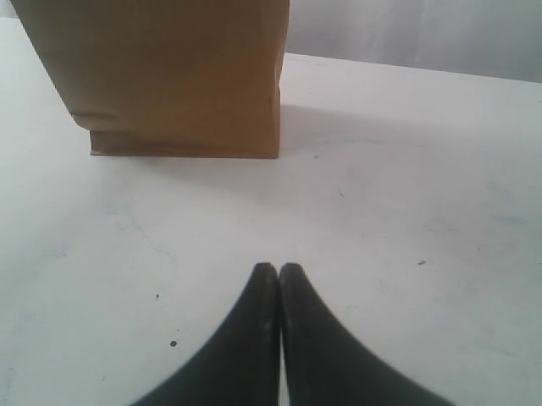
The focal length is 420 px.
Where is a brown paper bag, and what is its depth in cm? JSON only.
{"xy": [170, 78], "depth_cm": 40.2}
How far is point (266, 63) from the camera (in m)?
0.39
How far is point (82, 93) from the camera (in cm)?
42.2
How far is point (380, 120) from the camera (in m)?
0.54
